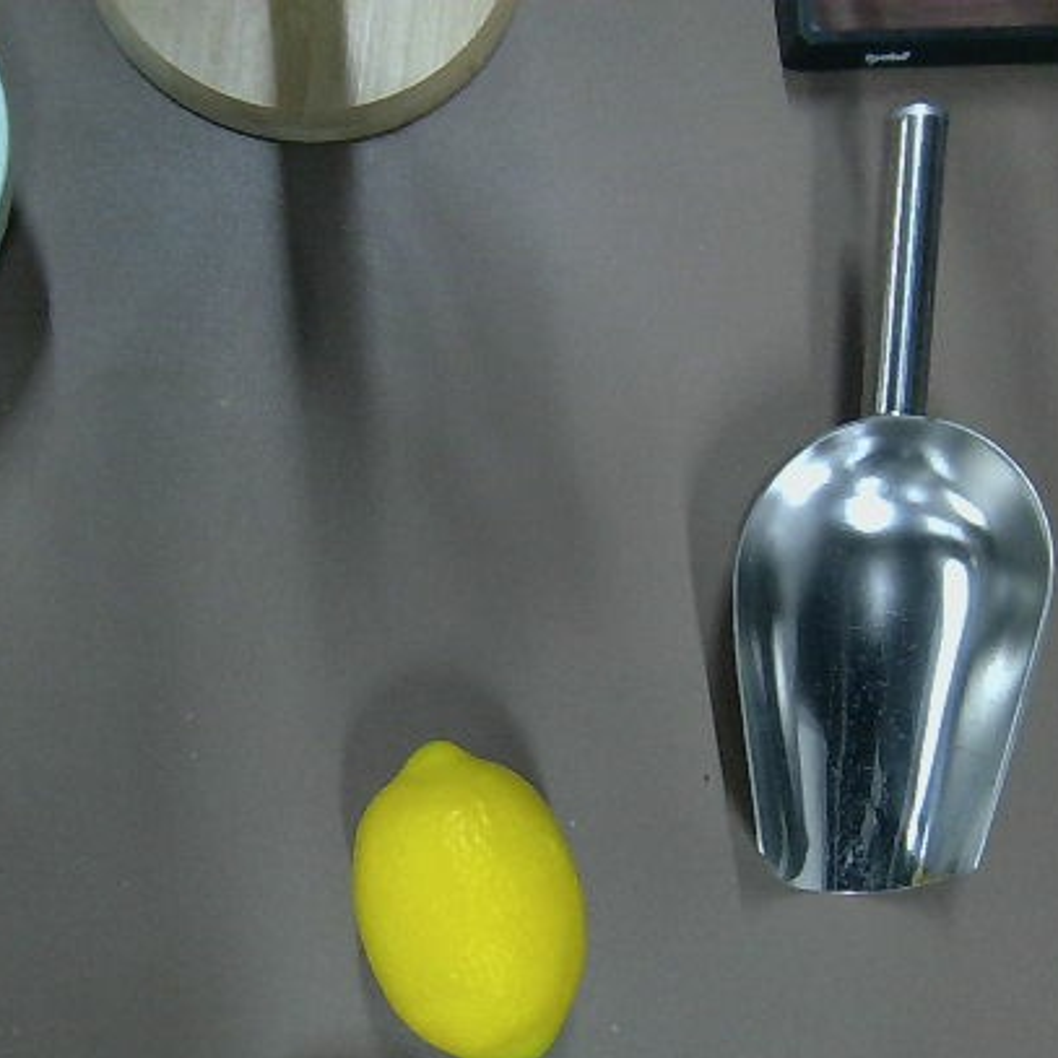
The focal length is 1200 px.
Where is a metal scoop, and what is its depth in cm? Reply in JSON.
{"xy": [892, 560], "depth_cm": 36.6}
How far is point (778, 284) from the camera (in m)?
0.408
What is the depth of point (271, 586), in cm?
38.4
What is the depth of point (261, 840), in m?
0.374
